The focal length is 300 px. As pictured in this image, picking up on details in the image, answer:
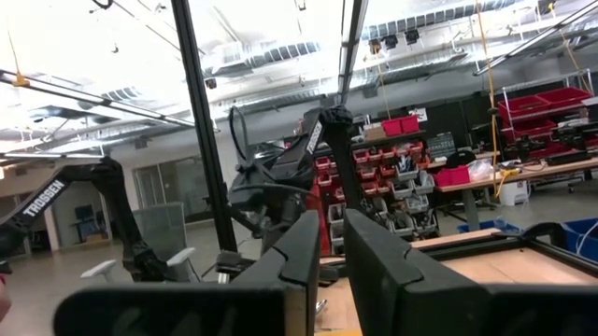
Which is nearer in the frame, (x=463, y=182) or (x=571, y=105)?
(x=463, y=182)

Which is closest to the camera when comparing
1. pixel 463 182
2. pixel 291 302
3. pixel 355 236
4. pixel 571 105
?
pixel 291 302

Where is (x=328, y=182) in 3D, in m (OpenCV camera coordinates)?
(0.230, 0.101, 2.353)

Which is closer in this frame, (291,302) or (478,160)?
(291,302)

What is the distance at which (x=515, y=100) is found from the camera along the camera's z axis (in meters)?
3.585

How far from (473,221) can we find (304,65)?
9.241 ft

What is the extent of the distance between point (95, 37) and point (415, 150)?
9.900 feet

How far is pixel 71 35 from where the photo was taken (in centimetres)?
274.0

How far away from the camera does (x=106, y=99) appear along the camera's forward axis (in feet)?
12.080

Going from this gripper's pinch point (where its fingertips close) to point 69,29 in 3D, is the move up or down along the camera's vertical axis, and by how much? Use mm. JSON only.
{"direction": "up", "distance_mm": 1261}

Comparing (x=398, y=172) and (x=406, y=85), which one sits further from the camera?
(x=406, y=85)

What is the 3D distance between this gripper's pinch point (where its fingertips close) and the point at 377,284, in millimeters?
41

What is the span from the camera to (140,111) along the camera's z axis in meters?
4.067

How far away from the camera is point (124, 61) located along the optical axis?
321.2 centimetres

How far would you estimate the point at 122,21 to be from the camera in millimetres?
2734

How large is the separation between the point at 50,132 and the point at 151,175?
1370 millimetres

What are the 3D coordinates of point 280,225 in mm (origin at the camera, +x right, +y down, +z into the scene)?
(-27, 85, 462)

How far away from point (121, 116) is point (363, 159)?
3.569m

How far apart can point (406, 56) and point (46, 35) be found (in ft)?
12.845

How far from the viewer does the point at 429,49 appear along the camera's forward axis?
3.954m

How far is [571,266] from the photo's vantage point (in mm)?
578

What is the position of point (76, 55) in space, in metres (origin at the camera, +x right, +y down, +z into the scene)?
(-2.201, -1.127, 2.975)

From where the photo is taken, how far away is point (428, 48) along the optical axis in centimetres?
395.1

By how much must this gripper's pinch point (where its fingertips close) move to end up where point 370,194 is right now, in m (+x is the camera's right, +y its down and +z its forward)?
(0.523, 0.169, 2.152)

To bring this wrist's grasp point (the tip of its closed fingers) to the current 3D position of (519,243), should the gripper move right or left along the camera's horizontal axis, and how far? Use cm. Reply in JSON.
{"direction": "right", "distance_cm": 50.4}

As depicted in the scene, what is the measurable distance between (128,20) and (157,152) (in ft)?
7.368

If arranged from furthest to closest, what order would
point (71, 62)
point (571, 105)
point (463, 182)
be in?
1. point (571, 105)
2. point (71, 62)
3. point (463, 182)
